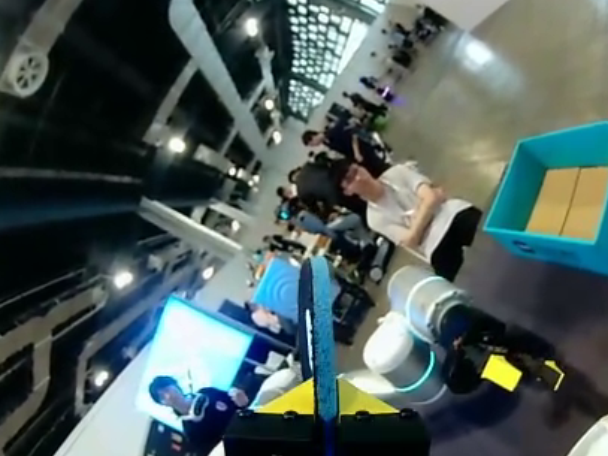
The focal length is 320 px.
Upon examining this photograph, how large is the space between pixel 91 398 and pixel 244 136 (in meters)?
6.927

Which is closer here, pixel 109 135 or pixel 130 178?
pixel 109 135

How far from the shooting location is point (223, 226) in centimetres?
733.9

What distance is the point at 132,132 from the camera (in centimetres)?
485.4

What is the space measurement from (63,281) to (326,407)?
5.646 metres

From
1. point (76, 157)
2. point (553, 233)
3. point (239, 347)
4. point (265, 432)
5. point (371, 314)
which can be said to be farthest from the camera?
point (76, 157)

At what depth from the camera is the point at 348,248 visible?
3.989m

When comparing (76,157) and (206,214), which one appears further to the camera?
(206,214)

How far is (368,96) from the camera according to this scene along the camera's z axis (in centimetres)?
698.3

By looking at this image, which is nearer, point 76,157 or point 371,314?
point 371,314

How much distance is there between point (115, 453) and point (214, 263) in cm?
504.0

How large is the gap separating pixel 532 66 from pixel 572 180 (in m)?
2.857

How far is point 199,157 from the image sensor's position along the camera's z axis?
275.33 inches

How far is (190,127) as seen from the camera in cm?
648.9

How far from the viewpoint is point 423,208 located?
1.684 m

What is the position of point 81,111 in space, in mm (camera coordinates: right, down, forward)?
(-3246, -1789, 3519)

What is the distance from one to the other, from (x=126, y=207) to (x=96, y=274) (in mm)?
1396

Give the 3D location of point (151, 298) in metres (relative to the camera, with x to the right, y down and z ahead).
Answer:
(-3.624, 1.553, 6.681)

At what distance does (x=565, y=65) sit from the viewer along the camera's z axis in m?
1.776

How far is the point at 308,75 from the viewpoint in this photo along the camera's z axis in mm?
7350

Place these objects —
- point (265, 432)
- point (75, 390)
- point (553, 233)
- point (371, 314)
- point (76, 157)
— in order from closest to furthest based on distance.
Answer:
1. point (265, 432)
2. point (553, 233)
3. point (371, 314)
4. point (76, 157)
5. point (75, 390)

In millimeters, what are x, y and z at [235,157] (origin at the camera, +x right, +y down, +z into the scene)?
(-1713, -1764, 7595)

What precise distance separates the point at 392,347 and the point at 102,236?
584.2 cm
